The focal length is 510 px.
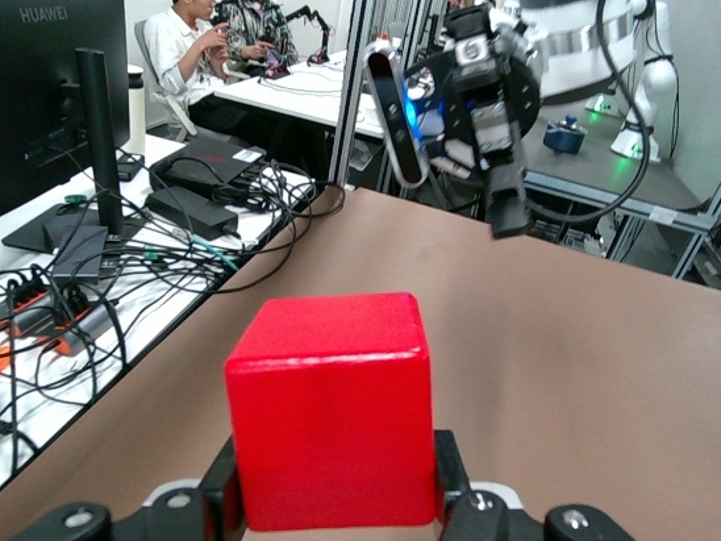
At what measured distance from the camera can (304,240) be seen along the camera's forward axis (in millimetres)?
1096

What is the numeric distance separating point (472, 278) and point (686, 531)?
1.898 ft

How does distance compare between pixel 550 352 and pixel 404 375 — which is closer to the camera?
pixel 404 375

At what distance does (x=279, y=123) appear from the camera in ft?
7.387

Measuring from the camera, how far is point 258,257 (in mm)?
1005

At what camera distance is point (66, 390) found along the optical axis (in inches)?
25.69

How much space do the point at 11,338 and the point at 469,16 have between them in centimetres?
65.2

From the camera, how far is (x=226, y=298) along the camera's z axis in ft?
2.855

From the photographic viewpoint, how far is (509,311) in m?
1.001

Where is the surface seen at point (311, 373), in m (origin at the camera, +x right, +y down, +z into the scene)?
(-0.012, 0.024, 0.121)

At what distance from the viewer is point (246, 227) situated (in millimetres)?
1100

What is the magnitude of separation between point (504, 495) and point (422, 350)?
0.039 metres

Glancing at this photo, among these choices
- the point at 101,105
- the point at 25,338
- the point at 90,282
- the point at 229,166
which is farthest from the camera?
the point at 229,166

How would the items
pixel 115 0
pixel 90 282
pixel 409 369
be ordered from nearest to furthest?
pixel 409 369 → pixel 90 282 → pixel 115 0

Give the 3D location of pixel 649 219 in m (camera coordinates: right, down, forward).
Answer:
(1.120, -0.199, 1.931)

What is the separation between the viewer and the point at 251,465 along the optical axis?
12.8 cm

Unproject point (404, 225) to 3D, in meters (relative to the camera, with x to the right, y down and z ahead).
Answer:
(0.109, -0.110, 1.249)

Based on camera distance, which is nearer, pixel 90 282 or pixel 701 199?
pixel 90 282

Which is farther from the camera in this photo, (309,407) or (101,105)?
(101,105)

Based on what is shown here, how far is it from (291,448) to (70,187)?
1.193m

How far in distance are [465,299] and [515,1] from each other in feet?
2.176

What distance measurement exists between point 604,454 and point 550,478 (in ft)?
0.366

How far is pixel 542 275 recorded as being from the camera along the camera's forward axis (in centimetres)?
115.6
